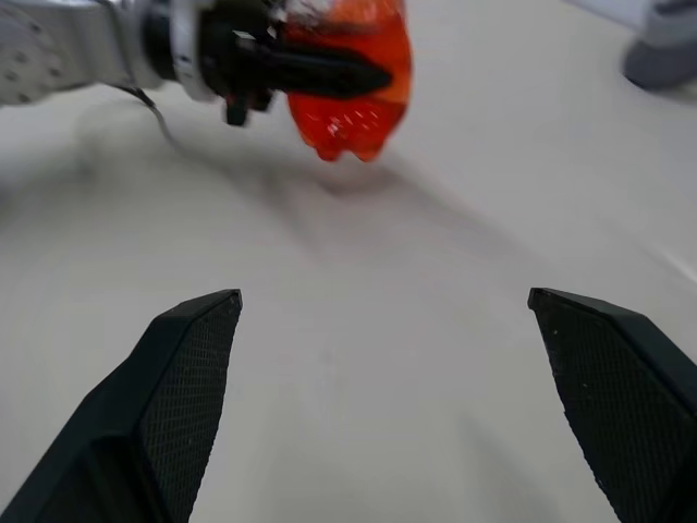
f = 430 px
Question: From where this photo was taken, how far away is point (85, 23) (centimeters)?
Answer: 25.3 centimeters.

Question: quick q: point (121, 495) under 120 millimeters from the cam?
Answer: Yes.

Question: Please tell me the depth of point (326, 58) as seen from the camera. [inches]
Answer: 10.1 inches.

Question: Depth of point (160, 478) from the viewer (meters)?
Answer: 0.061 meters.

